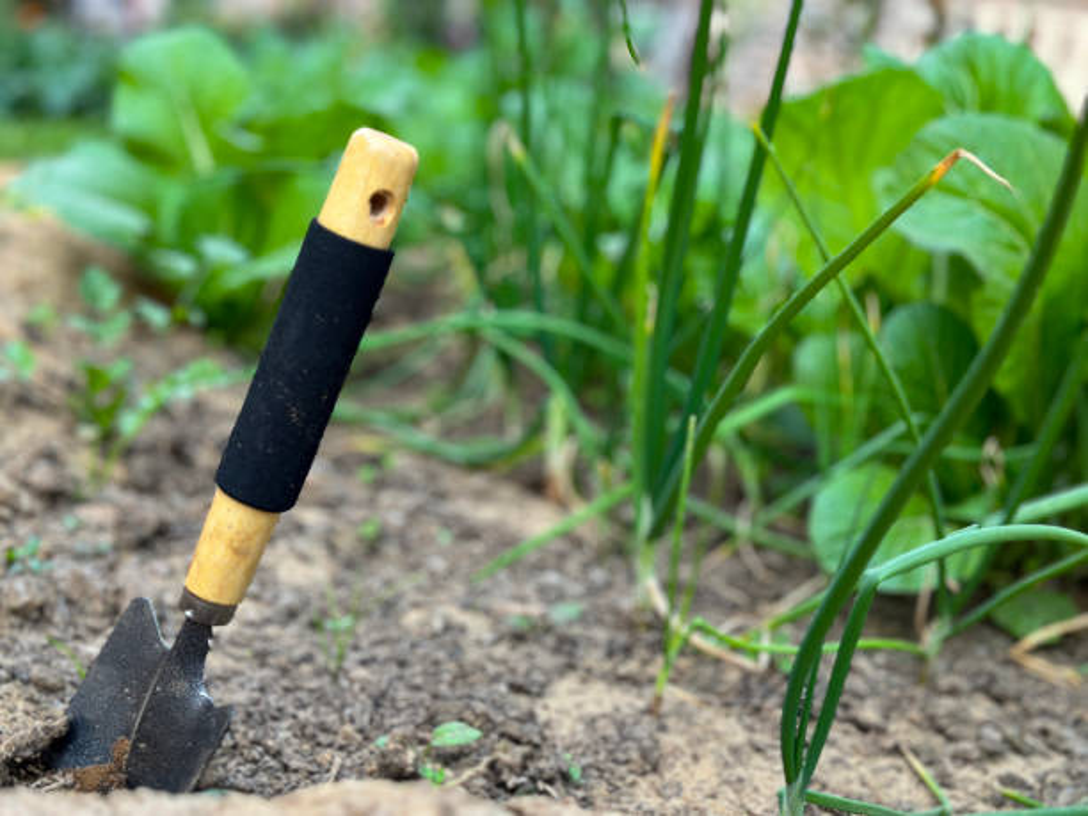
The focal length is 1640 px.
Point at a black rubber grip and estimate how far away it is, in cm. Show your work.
Pixel: (301, 370)
Edge pixels: (251, 505), (351, 242)
Size in the image = √((351 − 251)² + (505 − 242)²) = 281 px
Physical size ≈ 8.6 cm
Distance = focal length × physical size / size in the image = 1640 × 8.6 / 281 = 50.2 cm
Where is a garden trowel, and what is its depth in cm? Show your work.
Pixel: (251, 491)
Edge pixels: (112, 784), (395, 139)
Size in the image = √((395 − 112)² + (784 − 139)²) = 704 px
Physical size ≈ 22.0 cm
Distance = focal length × physical size / size in the image = 1640 × 22.0 / 704 = 51.2 cm
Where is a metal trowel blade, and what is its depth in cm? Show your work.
Pixel: (144, 706)
Edge pixels: (127, 783), (150, 601)
Size in the image = √((150 − 127)² + (783 − 601)²) = 183 px
Physical size ≈ 6.0 cm
Distance = focal length × physical size / size in the image = 1640 × 6.0 / 183 = 53.8 cm
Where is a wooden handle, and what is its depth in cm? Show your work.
Pixel: (356, 221)
Edge pixels: (200, 619), (388, 136)
Size in the image = √((388 − 200)² + (619 − 136)²) = 518 px
Physical size ≈ 15.6 cm
Distance = focal length × physical size / size in the image = 1640 × 15.6 / 518 = 49.4 cm
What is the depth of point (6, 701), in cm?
56.2
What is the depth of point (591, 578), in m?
0.769
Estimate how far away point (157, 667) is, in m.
0.539
